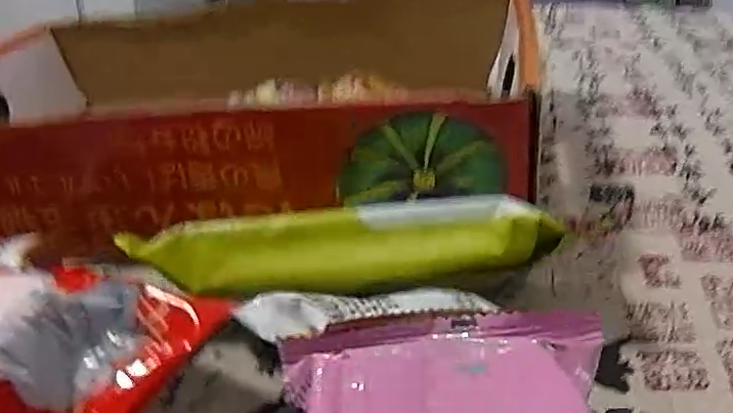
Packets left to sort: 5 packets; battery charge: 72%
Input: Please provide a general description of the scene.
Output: Several wrapped packets in different colours, including yellow-green, pink and red, lie in front of an open red box. The surface beneath them is pale with a darker printed design. The image is somewhat blurred.
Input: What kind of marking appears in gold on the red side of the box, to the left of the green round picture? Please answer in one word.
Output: Writing
Input: will need to grip the long green packet near [342, 242], how wide is it
Output: 24 mm.
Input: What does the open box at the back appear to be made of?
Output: Thin cardboard
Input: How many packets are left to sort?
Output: There are 5 packets left to sort.
